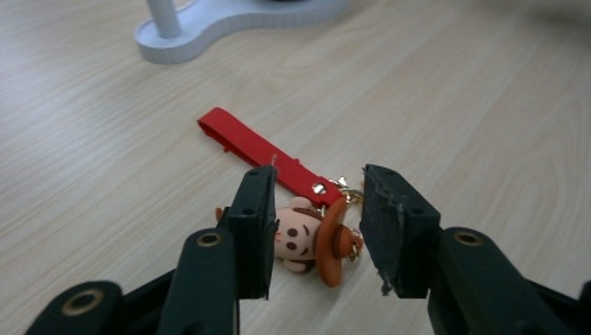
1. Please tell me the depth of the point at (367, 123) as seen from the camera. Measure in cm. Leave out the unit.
21.6
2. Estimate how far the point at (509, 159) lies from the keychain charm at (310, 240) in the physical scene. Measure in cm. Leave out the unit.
15.2
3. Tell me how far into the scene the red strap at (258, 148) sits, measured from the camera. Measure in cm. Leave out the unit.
18.6
